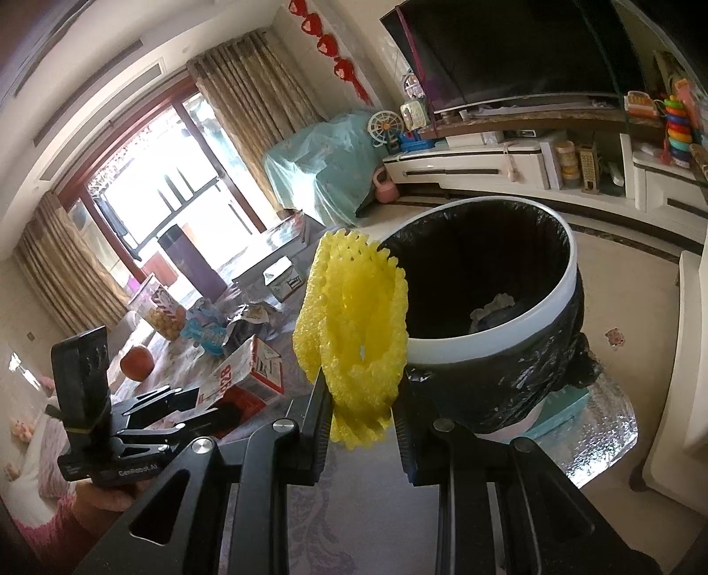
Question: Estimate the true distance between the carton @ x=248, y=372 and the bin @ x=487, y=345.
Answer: approx. 14.9 centimeters

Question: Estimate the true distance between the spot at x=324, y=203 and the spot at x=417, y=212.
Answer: approx. 62.1 centimeters

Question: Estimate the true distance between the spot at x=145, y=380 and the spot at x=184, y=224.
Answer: approx. 329.0 centimeters

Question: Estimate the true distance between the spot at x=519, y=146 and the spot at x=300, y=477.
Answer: approx. 124.8 centimeters

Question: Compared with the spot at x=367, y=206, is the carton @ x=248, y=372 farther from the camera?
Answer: no

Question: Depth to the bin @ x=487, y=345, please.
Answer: approx. 13.7 centimeters

